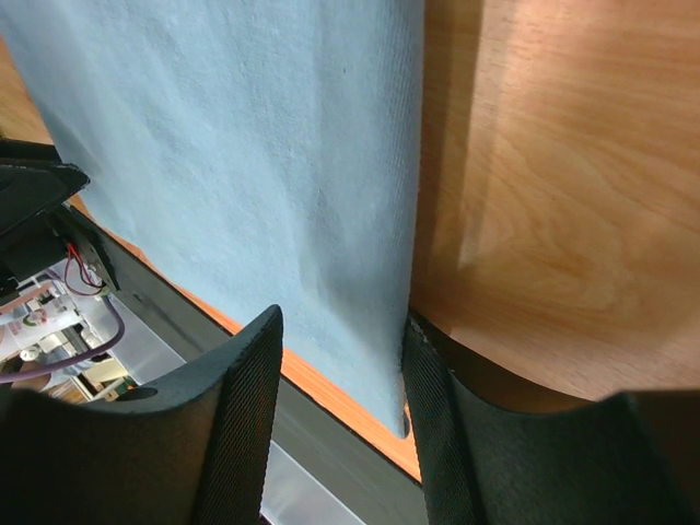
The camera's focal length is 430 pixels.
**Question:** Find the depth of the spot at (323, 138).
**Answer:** 112 millimeters

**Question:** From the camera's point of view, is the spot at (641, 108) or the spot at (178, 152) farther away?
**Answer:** the spot at (178, 152)

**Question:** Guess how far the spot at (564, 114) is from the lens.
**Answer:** 80 millimeters

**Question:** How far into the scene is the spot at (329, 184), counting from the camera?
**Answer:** 120 millimeters

